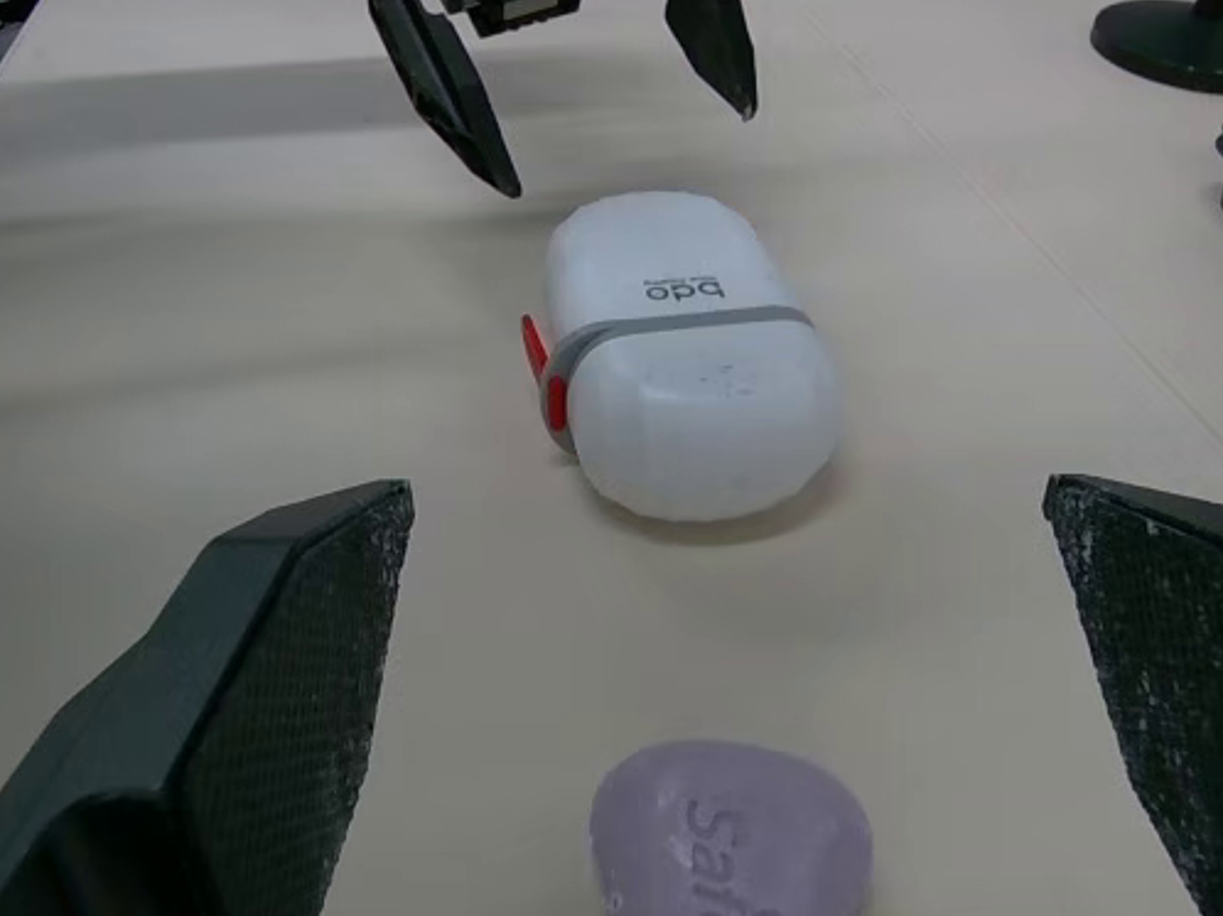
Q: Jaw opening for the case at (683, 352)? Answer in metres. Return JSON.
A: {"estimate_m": 0.069}
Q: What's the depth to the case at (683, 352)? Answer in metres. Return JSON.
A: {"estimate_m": 0.224}
